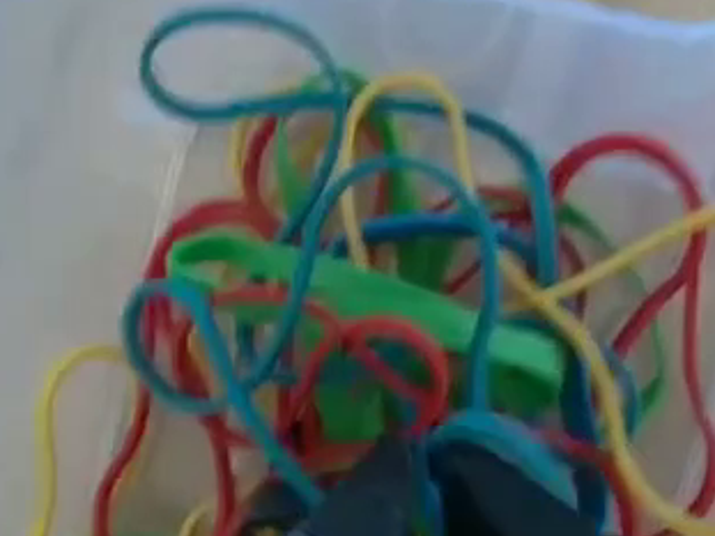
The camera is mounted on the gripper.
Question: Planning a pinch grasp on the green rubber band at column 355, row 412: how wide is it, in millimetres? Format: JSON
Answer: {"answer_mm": 11}

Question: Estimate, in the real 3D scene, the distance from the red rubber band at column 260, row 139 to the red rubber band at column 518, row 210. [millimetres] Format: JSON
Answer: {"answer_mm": 53}

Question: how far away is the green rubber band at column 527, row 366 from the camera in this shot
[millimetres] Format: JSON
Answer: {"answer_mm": 120}

